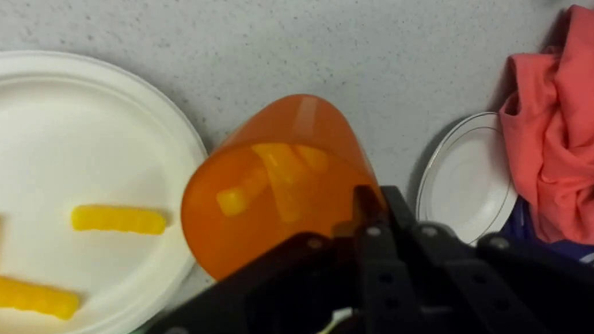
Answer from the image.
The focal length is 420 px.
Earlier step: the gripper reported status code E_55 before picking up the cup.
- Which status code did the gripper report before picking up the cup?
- E_55
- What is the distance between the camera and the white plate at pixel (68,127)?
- Around 230 millimeters
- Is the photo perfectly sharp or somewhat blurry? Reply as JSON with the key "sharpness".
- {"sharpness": "somewhat blurry"}
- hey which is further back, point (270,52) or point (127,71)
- Point (270,52)
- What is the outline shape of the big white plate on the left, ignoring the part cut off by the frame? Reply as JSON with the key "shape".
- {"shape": "round"}
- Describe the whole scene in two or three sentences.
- A black gripper holds a tilted orange cup with yellow pieces inside, above a speckled pale surface. To the left is a white plate with yellow ridged pieces on it. On the right are a smaller white round object with a dark rim line and a crumpled coral-coloured cloth.
